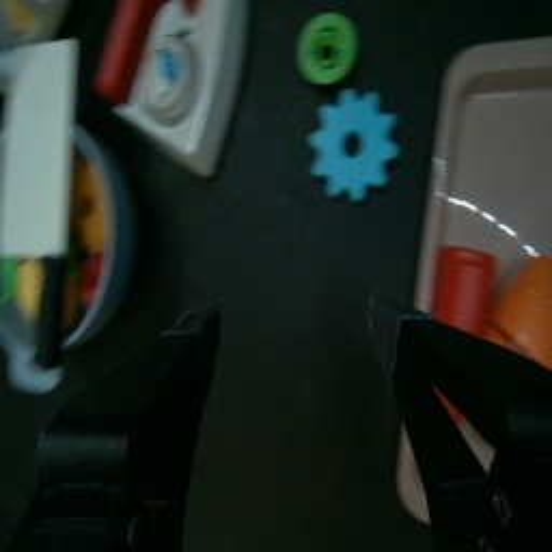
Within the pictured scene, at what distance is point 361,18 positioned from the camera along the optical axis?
0.904 feet

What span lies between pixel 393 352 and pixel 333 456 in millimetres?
175

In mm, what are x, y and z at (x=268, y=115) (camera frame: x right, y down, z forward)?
(-6, -105, 294)

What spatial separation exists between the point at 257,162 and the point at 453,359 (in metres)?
0.233

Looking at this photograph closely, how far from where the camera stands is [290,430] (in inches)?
11.23

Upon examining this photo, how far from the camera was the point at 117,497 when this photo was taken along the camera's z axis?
0.070 m

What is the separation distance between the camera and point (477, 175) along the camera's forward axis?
9.67 inches

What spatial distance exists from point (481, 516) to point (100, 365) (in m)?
0.337

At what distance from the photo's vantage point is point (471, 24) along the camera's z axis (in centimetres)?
25.5

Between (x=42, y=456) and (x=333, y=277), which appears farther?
(x=333, y=277)

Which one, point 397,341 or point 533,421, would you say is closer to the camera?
point 533,421

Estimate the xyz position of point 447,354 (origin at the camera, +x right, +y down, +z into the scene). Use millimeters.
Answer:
(47, 16, 92)

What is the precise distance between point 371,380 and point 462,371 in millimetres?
193

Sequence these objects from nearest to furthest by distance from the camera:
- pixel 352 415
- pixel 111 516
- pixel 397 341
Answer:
pixel 111 516, pixel 397 341, pixel 352 415

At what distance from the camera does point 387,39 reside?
270mm

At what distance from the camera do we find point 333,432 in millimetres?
276

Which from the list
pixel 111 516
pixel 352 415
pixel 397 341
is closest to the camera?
pixel 111 516

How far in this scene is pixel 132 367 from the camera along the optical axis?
0.308ft

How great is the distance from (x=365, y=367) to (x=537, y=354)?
0.112 m

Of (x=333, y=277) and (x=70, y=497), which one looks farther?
(x=333, y=277)

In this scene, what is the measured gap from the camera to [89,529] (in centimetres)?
6.5

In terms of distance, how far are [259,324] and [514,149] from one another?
0.216 meters

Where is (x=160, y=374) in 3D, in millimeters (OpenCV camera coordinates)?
(-31, 20, 91)
